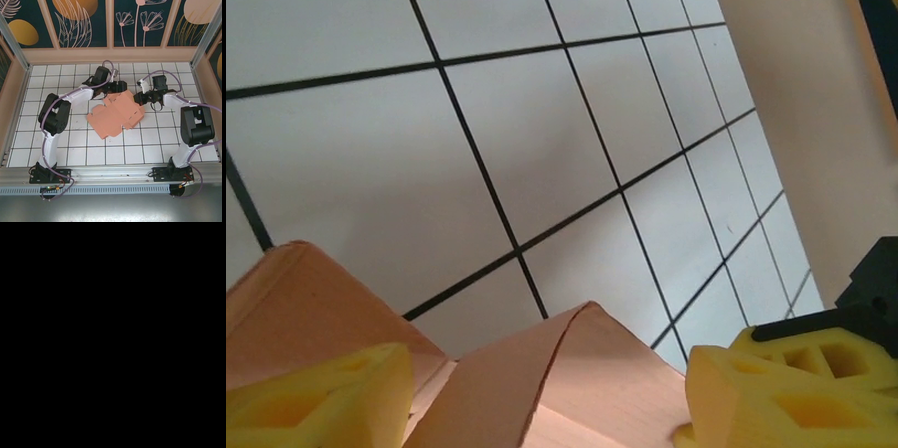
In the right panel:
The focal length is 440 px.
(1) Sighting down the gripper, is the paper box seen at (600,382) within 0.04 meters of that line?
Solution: Yep.
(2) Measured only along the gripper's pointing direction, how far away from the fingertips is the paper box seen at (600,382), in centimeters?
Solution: Close to 1.5 centimeters.
